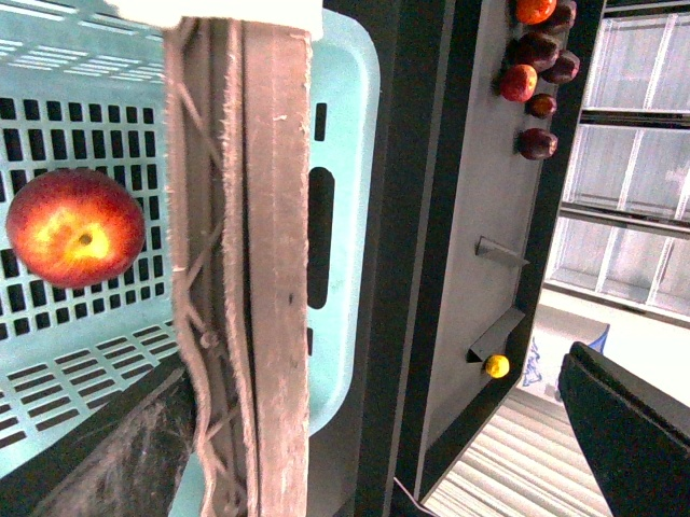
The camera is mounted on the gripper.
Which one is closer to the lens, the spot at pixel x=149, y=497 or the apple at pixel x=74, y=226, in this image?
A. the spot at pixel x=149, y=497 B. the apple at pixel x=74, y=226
A
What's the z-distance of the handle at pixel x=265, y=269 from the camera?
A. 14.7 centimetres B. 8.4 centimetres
B
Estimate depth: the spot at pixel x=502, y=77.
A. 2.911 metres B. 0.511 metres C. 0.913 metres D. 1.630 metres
C
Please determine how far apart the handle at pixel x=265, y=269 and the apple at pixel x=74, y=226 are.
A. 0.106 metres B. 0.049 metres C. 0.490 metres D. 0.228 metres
D
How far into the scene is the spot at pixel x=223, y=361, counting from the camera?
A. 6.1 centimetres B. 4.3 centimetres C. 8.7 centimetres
C
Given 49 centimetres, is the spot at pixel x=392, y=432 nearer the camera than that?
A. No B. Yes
A
